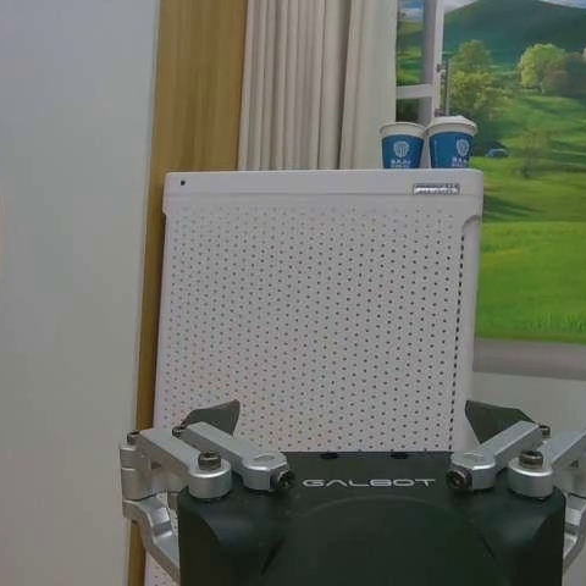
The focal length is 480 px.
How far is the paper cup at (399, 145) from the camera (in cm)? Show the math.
Real size ≈ 7.3 cm
Opposite edges: (382, 145), (423, 145)
Size in pixels = 423 − 382 = 41 px
Distance = focal length × real size ÷ size in pixels = 480 × 7.3 ÷ 41 = 85.5 cm
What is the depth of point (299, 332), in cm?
79.4
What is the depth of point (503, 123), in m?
1.165
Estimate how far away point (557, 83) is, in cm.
113.3
